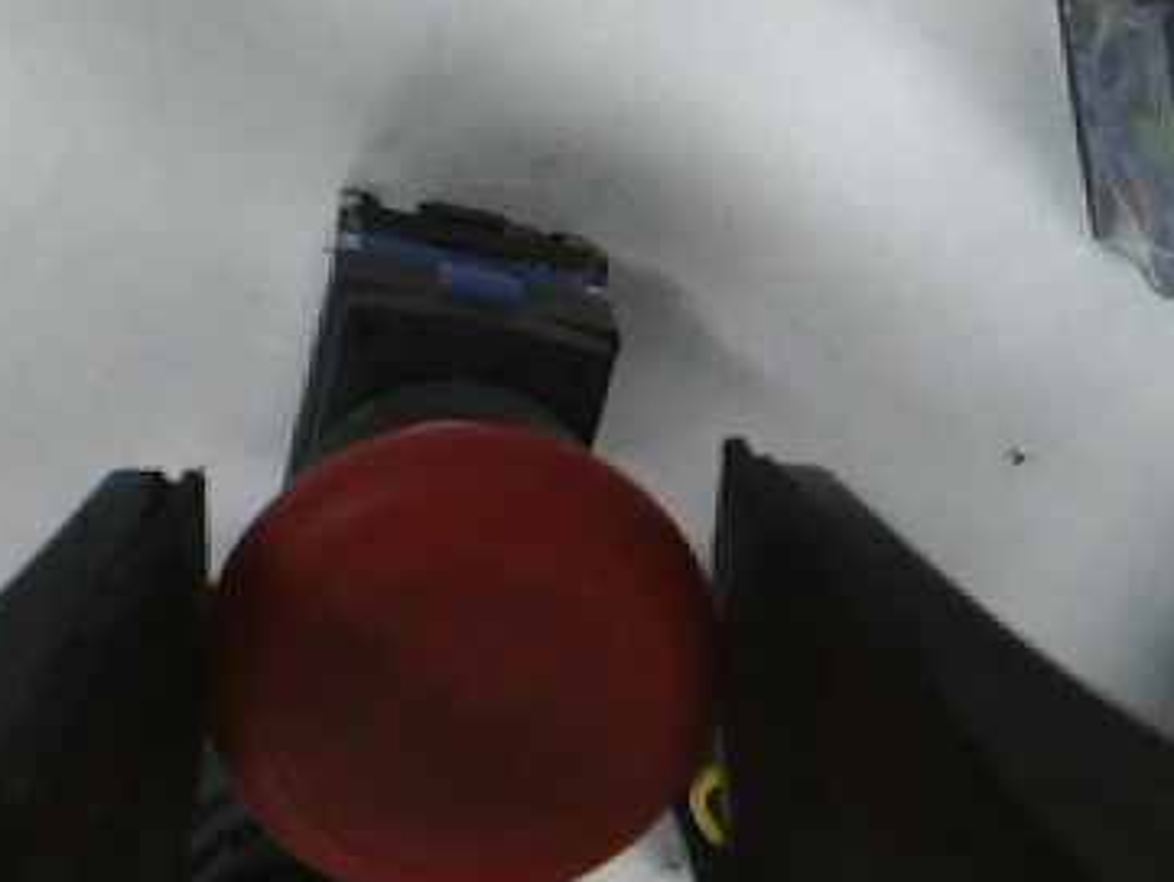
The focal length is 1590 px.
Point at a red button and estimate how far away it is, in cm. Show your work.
Location: (463, 623)
Opposite edges: (216, 663), (713, 663)
Size in pixels = 713 - 216 = 497 px
Actual size ≈ 3.7 cm
Distance = focal length * actual size / size in pixels = 1590 * 3.7 / 497 = 11.8 cm
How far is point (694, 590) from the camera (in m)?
0.120
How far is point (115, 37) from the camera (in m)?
0.178
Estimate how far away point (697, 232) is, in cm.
19.0
